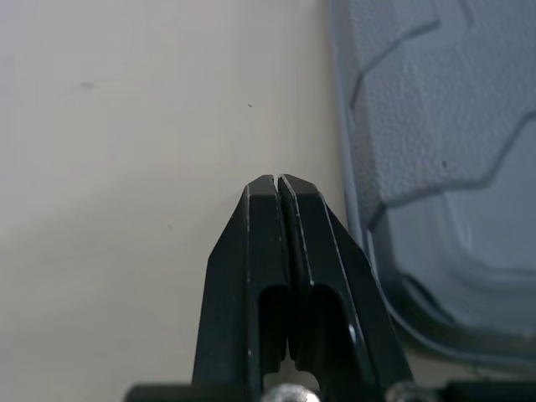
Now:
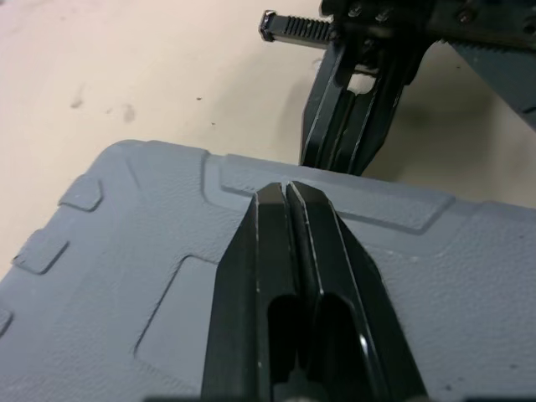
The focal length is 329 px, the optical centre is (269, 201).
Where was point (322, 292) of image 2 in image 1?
on the gripper
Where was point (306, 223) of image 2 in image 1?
on the gripper
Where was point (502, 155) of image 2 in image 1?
out of view
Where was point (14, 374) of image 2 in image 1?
out of view
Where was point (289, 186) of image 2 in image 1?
on the gripper
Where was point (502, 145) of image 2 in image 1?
out of view
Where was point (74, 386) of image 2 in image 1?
out of view
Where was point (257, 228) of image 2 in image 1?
on the gripper
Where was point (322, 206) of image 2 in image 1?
on the gripper
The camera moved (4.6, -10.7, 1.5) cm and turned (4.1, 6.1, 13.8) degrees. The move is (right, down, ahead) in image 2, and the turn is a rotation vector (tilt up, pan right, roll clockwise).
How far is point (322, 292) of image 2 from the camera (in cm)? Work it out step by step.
In image 1: it moves with the camera, so can't triangulate
Estimated depth ≈ 5.7 cm
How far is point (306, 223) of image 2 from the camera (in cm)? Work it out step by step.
In image 1: it moves with the camera, so can't triangulate
Estimated depth ≈ 6.9 cm
